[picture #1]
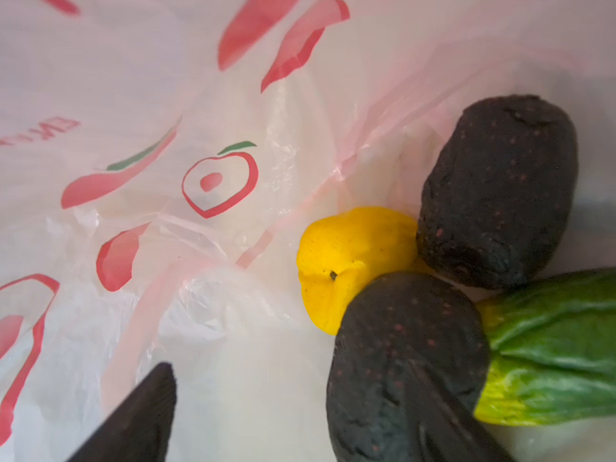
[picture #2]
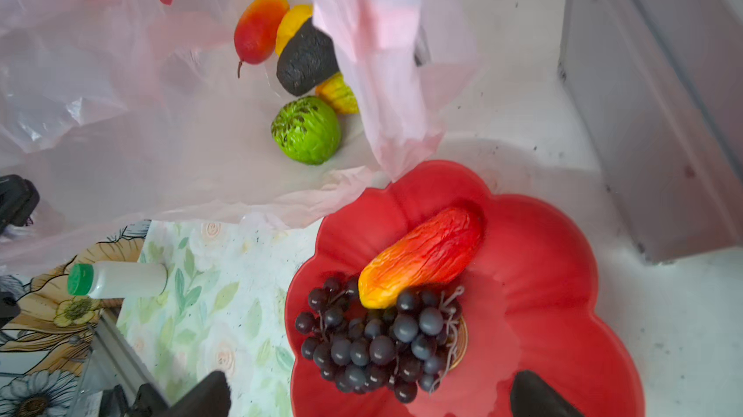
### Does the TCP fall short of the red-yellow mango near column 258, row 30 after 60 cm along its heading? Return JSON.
{"value": false}

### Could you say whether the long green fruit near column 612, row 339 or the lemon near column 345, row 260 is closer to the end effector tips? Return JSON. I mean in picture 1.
{"value": "lemon"}

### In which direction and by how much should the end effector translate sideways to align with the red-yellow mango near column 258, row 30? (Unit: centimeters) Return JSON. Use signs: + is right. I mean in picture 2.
{"right_cm": -13.6}

